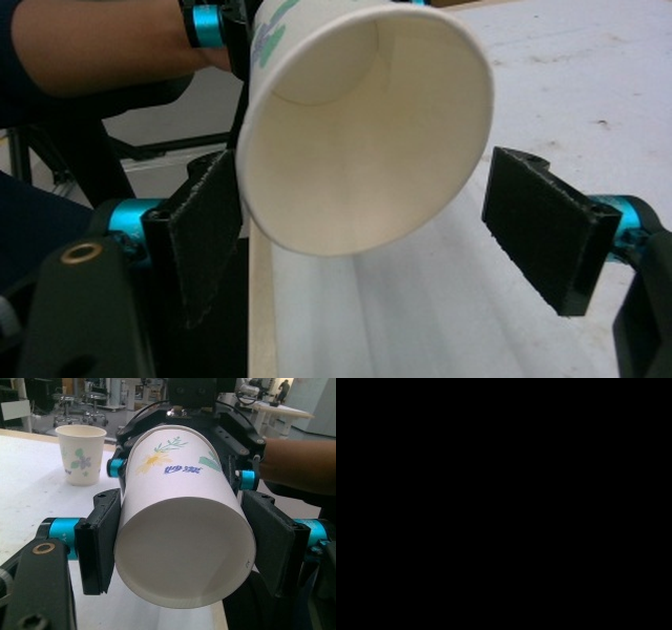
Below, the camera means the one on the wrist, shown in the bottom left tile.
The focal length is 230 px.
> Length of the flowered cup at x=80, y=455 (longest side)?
101 millimetres or so.
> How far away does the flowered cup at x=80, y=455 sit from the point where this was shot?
Its depth is about 330 millimetres.
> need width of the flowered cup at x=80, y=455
I'd estimate 59 millimetres.
